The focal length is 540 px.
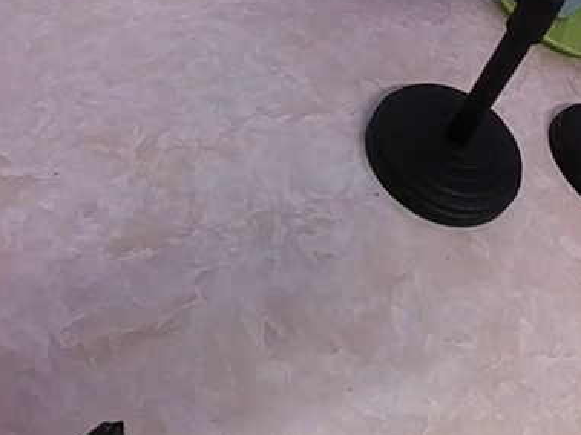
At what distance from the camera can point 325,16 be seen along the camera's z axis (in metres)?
0.419

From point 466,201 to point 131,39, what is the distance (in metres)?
0.256

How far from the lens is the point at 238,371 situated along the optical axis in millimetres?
260

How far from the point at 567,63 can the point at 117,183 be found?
1.402 ft

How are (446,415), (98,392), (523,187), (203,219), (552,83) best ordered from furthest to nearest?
(552,83), (523,187), (203,219), (446,415), (98,392)

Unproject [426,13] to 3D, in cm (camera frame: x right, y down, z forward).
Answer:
(12.1, -18.5, 45.3)

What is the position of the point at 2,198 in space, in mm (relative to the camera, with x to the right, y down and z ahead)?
(-164, -9, 279)

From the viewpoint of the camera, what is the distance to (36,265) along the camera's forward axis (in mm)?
265

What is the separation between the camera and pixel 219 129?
335mm

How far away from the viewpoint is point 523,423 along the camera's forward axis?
0.270 metres

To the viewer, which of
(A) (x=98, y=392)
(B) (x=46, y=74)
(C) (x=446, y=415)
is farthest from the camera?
(B) (x=46, y=74)

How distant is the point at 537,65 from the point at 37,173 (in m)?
0.426

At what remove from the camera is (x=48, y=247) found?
0.889ft

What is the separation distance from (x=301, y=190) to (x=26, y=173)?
0.164 meters

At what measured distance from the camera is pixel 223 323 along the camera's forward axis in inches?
10.69

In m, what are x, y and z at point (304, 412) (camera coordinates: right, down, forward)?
(0.005, 0.096, 0.255)

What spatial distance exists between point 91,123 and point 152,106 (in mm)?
41

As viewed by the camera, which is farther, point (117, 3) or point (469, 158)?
point (117, 3)

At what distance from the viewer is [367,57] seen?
1.315 feet

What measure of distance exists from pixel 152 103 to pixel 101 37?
7.5 cm

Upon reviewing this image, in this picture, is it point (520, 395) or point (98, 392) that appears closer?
point (98, 392)

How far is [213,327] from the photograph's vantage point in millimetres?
269

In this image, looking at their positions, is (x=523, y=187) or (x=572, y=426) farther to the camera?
(x=523, y=187)
